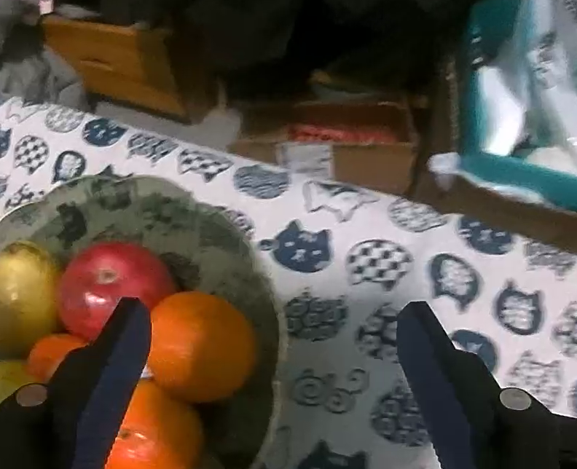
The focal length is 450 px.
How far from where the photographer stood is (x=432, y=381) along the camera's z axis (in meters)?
0.09

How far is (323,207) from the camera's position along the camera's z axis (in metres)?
0.30

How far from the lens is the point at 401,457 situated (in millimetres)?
216

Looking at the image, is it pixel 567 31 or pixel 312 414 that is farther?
pixel 567 31

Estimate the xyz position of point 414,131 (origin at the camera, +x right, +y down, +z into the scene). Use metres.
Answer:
(0.180, -0.144, 0.612)

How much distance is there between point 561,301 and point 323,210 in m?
0.17

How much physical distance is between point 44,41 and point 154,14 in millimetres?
441

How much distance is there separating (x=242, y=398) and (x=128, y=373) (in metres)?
0.15

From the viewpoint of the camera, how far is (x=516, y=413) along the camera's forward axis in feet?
0.24

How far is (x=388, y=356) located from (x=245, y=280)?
0.10 m

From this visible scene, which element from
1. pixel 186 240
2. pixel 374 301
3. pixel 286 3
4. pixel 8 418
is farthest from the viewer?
pixel 286 3

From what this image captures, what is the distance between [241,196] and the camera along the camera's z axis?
0.31 m

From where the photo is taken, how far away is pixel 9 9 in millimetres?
605

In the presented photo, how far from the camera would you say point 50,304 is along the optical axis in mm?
245

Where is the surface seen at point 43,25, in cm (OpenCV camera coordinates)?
(-49.1, -41.1, 73.3)

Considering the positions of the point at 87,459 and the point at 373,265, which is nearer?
the point at 87,459

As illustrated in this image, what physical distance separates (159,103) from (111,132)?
49.0 cm

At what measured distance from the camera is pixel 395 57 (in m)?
0.56

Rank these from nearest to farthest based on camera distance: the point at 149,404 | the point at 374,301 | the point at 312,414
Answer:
the point at 149,404
the point at 312,414
the point at 374,301

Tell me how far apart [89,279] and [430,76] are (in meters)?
0.55

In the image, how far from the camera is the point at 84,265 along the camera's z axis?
0.24 metres

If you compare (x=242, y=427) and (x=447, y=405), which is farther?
(x=242, y=427)

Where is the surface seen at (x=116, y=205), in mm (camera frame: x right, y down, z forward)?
(-129, -20, 320)
